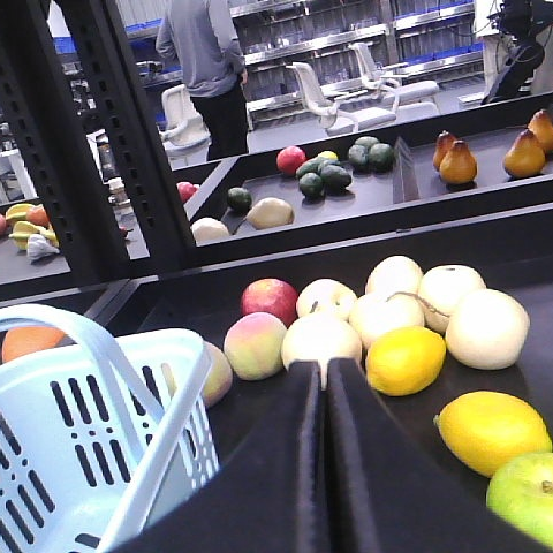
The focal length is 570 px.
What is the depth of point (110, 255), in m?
0.915
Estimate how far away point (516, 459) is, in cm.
38.5
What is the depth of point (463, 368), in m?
0.594
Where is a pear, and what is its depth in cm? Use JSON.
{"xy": [524, 160], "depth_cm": 109.7}
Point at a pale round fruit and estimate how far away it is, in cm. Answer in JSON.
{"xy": [489, 323], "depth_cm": 55.4}
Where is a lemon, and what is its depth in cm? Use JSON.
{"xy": [486, 426], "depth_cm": 43.6}
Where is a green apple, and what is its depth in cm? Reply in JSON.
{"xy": [547, 494], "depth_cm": 34.8}
